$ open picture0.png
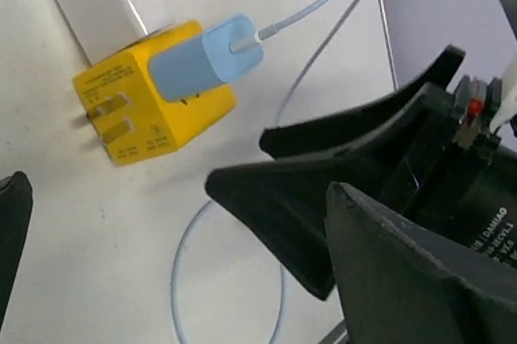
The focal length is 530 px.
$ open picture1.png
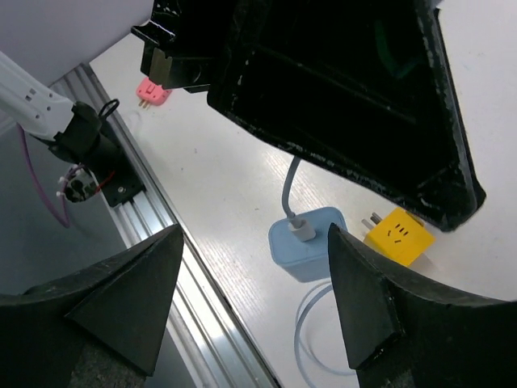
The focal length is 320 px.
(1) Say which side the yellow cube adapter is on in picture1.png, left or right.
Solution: right
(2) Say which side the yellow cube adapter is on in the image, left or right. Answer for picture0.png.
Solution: left
